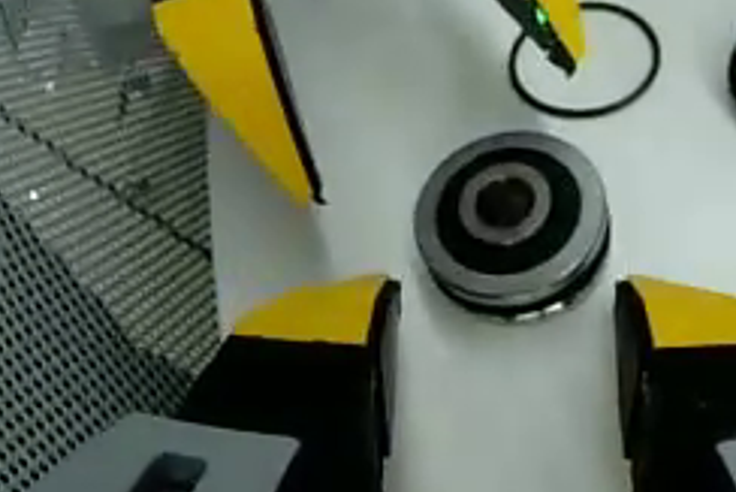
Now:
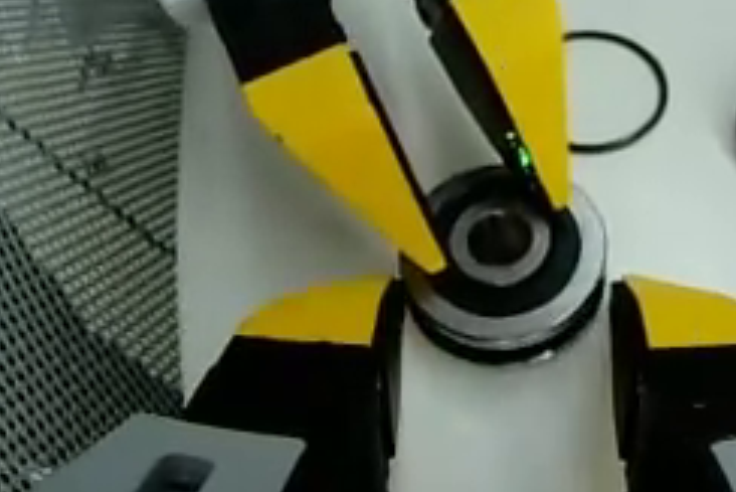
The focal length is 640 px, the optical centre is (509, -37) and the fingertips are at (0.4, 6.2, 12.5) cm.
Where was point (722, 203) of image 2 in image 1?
[715, 154]
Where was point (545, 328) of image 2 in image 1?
[552, 281]
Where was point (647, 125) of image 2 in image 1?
[641, 86]
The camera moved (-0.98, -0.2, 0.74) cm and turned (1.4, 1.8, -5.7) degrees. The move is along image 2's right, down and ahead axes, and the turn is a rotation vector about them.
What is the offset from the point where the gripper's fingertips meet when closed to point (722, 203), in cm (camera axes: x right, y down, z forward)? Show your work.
Match in image 1: (715, 154)
Lens distortion: too large to triangulate
Depth by eye ≈ 13.9 cm
Right of the camera ≈ 5.1 cm
Down from the camera ≈ 5.7 cm
From the fingertips = (right, down, depth) − fingertips = (5.1, 5.7, 13.9) − (0.4, 6.2, 12.5) = (4.7, -0.5, 1.4) cm
Between the fingers? maybe
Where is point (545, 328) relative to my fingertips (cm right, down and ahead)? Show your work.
Match in image 1: (552, 281)
Lens distortion: too large to triangulate
Depth by eye ≈ 10.4 cm
Right of the camera ≈ 0.7 cm
Down from the camera ≈ 6.7 cm
From the fingertips = (right, down, depth) − fingertips = (0.7, 6.7, 10.4) − (0.4, 6.2, 12.5) = (0.3, 0.5, -2.1) cm
Between the fingers? yes
